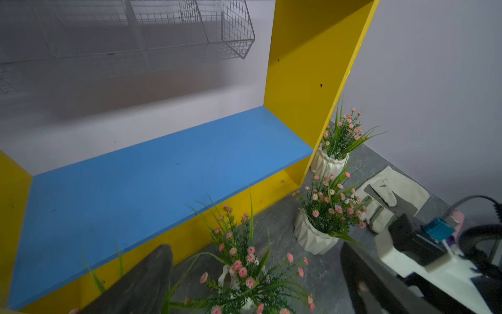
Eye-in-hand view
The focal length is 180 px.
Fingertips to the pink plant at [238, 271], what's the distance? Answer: 157 mm
